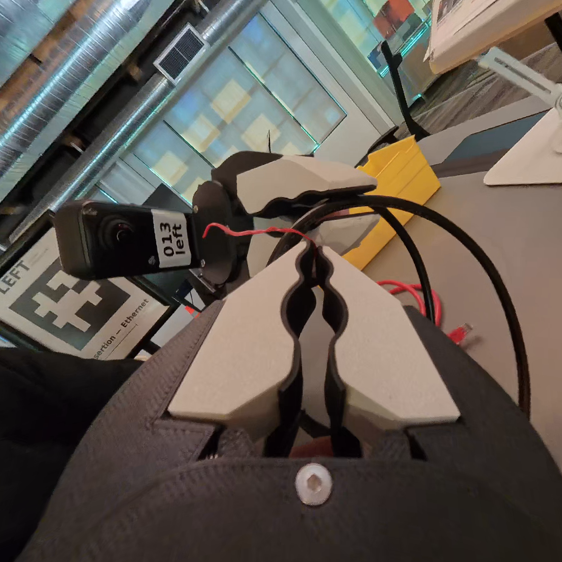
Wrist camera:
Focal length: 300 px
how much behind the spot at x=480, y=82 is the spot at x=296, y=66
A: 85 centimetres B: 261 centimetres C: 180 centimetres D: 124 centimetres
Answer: C
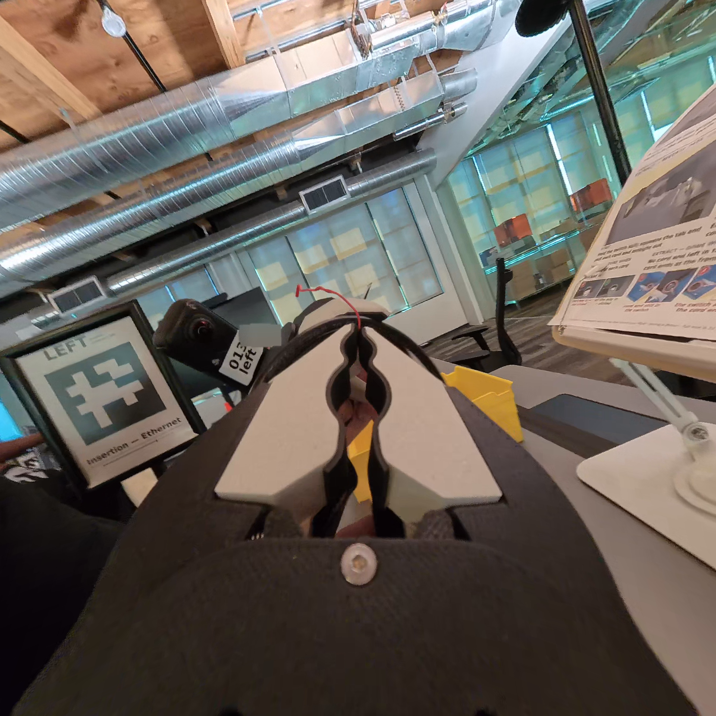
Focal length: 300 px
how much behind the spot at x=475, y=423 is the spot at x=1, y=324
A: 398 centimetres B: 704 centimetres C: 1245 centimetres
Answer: A
